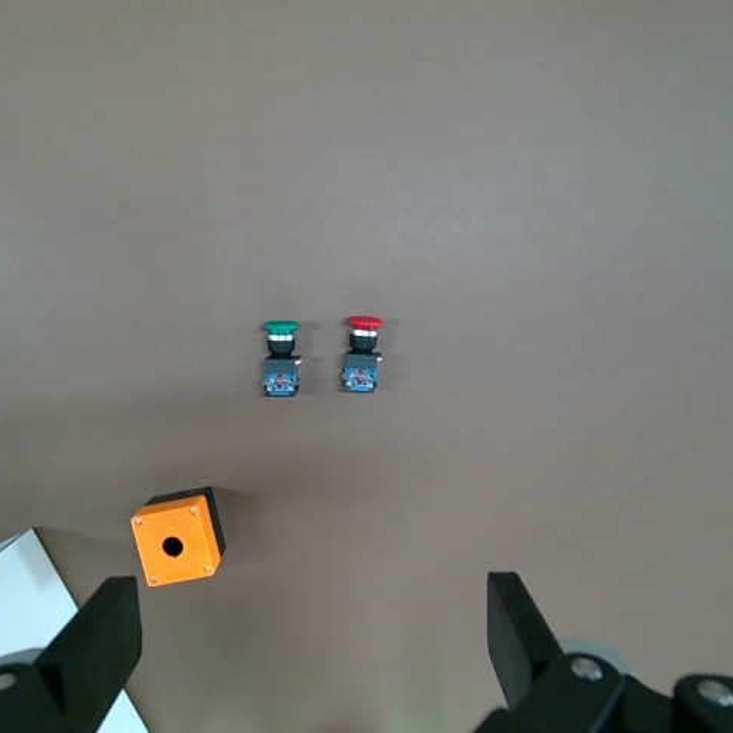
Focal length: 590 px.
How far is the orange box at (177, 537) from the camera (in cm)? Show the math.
Actual size ~ 8.7 cm
Opposite edges: (138, 545), (221, 529)
Size in the image = sqrt((221 - 138)**2 + (545 - 529)**2) = 85 px
Depth = focal length * actual size / size in the image = 590 * 8.7 / 85 = 60.4 cm
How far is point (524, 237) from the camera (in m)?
0.633
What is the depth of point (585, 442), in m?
0.663
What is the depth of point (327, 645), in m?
0.694
